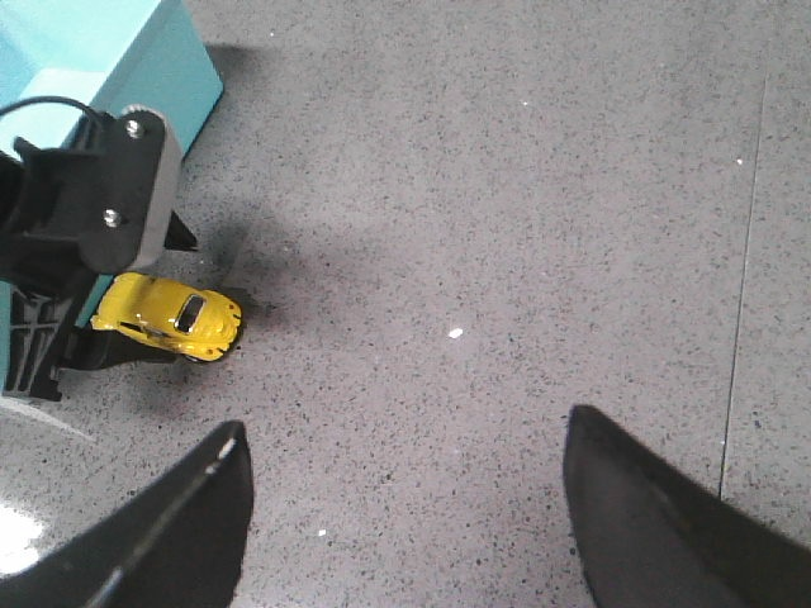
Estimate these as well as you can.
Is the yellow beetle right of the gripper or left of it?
left
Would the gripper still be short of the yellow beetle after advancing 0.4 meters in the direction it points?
no
